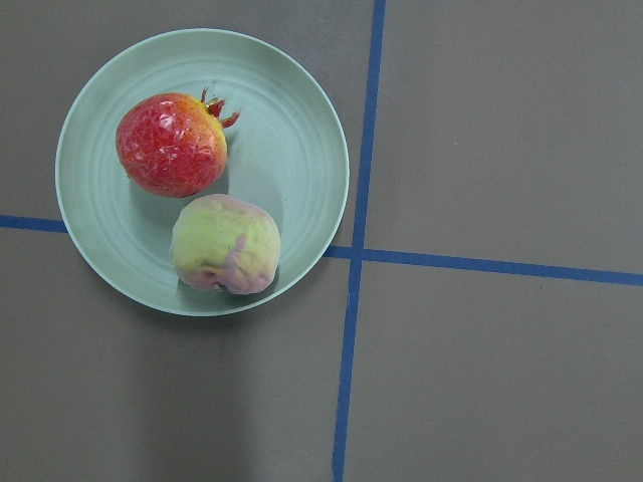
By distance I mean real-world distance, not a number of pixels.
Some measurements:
point-to-point distance pixel (180, 239)–pixel (427, 370):
0.229 m
straight-line distance pixel (210, 444) to pixel (351, 385):
0.124 m
which nearer pixel (210, 444) or pixel (180, 239):
pixel (180, 239)
pixel (451, 243) camera distance:
0.400 m
pixel (310, 118) range from camera:
0.385 m
camera range to pixel (427, 370):
0.392 m
pixel (228, 383) camera depth:
0.381 m
real distance pixel (451, 243) to pixel (310, 118):
0.160 m
